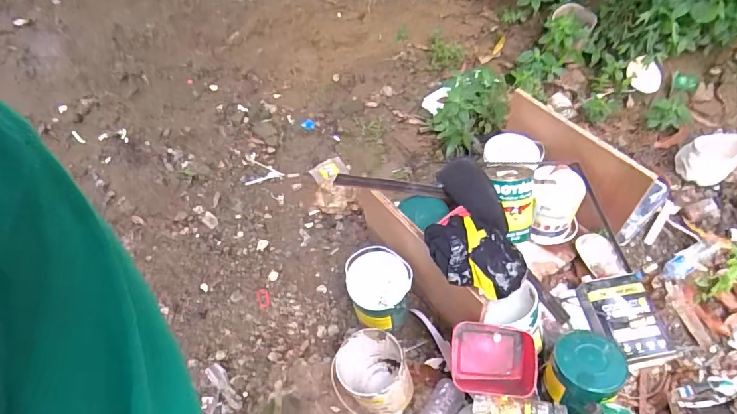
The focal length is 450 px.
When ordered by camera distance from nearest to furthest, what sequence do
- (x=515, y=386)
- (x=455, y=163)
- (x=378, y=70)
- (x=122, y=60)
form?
(x=515, y=386), (x=455, y=163), (x=378, y=70), (x=122, y=60)

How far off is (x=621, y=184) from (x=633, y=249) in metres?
0.31

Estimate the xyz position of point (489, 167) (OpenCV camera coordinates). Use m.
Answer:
(0.365, -0.119, 1.359)

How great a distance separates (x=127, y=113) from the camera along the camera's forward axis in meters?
2.11

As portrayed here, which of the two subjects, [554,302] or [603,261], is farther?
[603,261]

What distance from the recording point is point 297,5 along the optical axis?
2616 mm

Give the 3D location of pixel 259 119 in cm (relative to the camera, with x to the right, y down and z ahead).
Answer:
(-48.4, -38.9, 201.0)

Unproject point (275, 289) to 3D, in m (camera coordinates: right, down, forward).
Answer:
(-0.312, 0.278, 1.519)

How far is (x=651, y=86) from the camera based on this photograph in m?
1.79

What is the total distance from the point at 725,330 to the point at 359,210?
3.854 feet

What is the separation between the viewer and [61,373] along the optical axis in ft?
0.59

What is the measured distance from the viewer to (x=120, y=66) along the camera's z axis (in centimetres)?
234.5

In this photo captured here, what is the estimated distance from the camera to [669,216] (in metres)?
1.52

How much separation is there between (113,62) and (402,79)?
156.2 cm

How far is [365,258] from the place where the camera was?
1.31m

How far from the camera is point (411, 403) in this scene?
126.8 cm

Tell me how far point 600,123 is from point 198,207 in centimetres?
158.8

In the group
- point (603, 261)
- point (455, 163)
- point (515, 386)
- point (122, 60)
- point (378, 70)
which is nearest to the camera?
point (515, 386)

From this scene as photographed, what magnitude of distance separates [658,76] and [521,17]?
61.3 cm

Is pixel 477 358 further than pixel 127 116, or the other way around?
pixel 127 116

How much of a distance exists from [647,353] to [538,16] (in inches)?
56.24

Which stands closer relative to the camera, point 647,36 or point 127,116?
point 647,36

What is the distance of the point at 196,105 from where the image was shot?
2.15m
